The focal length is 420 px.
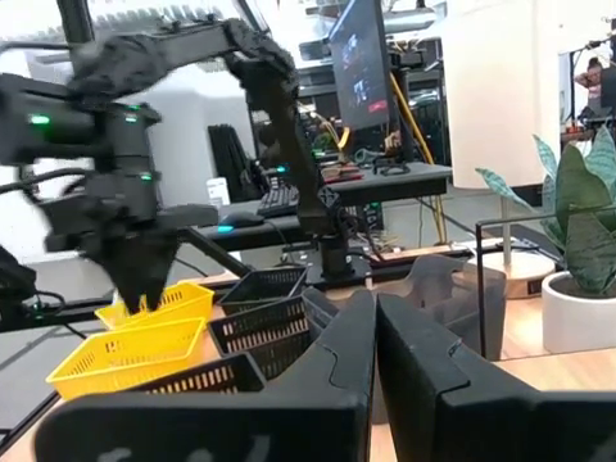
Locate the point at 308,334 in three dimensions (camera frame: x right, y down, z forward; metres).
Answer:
(0.002, 0.125, 0.505)

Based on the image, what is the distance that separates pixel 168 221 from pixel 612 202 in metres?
0.429

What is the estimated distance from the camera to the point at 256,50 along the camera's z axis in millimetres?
597

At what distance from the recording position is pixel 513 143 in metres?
0.519

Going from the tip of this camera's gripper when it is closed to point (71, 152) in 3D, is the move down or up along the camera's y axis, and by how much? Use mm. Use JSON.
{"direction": "up", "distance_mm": 91}

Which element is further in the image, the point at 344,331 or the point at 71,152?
the point at 71,152

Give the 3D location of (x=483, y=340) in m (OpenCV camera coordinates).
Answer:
(0.165, 0.103, 0.378)

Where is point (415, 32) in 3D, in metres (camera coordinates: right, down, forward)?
(1.096, -2.019, 4.163)

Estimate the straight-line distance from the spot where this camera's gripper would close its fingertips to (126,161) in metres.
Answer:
0.380

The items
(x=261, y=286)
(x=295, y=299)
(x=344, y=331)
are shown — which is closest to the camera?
(x=344, y=331)

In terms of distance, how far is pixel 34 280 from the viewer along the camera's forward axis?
789 mm

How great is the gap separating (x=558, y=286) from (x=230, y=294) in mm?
449

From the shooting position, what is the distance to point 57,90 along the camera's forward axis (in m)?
0.390

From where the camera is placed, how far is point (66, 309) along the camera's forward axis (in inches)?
30.90

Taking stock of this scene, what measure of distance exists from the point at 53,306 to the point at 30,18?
414.5 cm

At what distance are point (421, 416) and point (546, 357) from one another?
0.377 meters

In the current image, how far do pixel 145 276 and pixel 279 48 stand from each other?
386 mm

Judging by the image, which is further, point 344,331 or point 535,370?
point 535,370

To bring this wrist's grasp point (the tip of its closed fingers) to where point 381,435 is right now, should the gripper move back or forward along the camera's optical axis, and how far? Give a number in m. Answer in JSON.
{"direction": "forward", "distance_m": 0.260}

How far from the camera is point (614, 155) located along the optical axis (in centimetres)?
42.1

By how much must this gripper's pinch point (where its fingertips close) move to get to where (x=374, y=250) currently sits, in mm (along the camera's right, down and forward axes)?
(116, 21, 728)

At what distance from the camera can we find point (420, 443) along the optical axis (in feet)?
0.215

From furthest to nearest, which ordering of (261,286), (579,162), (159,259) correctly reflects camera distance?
(261,286) > (159,259) > (579,162)

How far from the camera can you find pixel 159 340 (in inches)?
21.94

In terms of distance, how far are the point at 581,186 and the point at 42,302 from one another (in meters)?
0.959

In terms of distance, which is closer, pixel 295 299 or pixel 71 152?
pixel 71 152

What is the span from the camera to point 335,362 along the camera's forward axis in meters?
0.066
